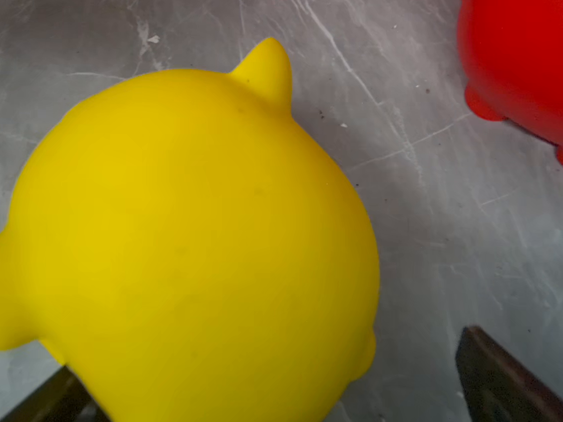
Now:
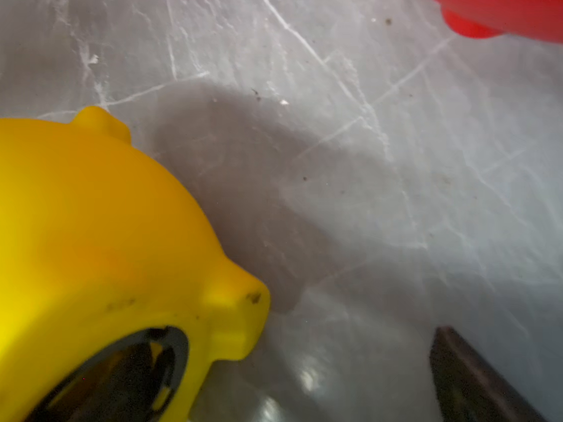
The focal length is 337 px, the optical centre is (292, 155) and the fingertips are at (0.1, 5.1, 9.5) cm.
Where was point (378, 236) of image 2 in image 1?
[409, 234]
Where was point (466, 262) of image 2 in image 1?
[468, 259]
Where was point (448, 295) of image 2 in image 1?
[454, 279]
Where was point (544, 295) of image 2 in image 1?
[512, 285]
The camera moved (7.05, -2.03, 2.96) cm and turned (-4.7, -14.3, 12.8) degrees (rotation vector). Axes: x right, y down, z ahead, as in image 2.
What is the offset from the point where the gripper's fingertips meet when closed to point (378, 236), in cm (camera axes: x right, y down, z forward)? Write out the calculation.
Match in image 1: (409, 234)
Lens distortion: small
Corrected for the turn = (409, 234) rotated by (4.7, 14.3, -12.8) degrees = (526, 173)
Disparity in x = 526 - 378 = 148 px
Pixels from centre = 526 - 292 = 234 px
Depth = (focal length * move right - pixels from centre * move ahead) / disparity = (337 * 7.05 - 234 * 2.96) / 148 = (2375.85 - 692.64) / 148 = 1683.21 / 148 = 11.4 cm
Right of the camera ~ 2.9 cm
Down from the camera ~ 2.5 cm
Offset = (right, down, depth) - fingertips = (2.9, 2.5, 11.4) - (0.1, 5.1, 9.5) = (2.8, -2.6, 1.9) cm
Between the fingers? no
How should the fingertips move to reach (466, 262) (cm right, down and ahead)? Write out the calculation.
Match in image 1: (468, 259)
Lens distortion: small
Corrected for the turn = (468, 259) rotated by (4.7, 14.3, -12.8) degrees = (609, 188)
Disparity in x = 609 - 466 = 143 px
Pixels from centre = 609 - 292 = 317 px
Depth = (focal length * move right - pixels from centre * move ahead) / disparity = (337 * 7.05 - 317 * 2.96) / 143 = (2375.85 - 938.32) / 143 = 1437.53 / 143 = 10.1 cm
Right of the camera ~ 5.2 cm
Down from the camera ~ 3.0 cm
Offset = (right, down, depth) - fingertips = (5.2, 3.0, 10.1) - (0.1, 5.1, 9.5) = (5.1, -2.1, 0.6) cm
Between the fingers? no
